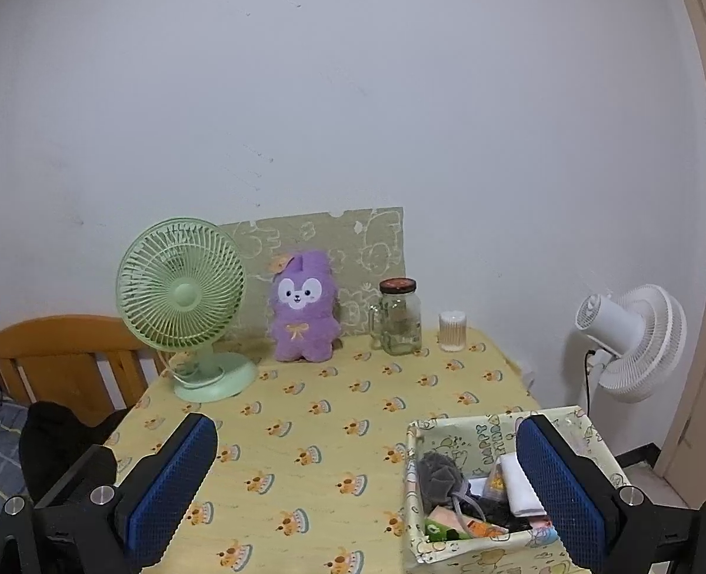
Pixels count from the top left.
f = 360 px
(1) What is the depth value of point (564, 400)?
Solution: 899mm.
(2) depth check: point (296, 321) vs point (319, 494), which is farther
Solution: Point (296, 321).
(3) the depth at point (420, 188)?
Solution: 749mm.
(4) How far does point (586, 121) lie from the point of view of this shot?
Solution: 695mm.
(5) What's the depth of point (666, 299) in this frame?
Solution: 582mm.
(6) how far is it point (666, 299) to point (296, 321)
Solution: 818mm.
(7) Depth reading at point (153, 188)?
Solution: 727mm.
